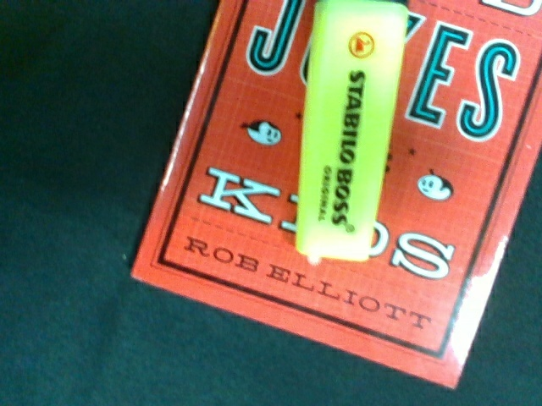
### Guess how far point (113, 288) is from the lens. No need to be exact.
173mm.

### What depth does the camera see point (370, 40) at? No need to be exact.
143mm.

### If I'm looking through this camera, how far away is point (174, 48)? No need to be exact.
171mm.

### i need the depth for point (142, 145)
No need to be exact.
172mm.

### What is the depth value of point (268, 371)? No need to be exact.
172mm.

### Give the depth of point (310, 333) relative to the camera. No need to be exact.
161mm.

### Tell me the distance between the camera and point (24, 90). No need to be exact.
173mm.

### Checking: how far is point (24, 90) from point (268, 371)? No need to be exact.
124mm.

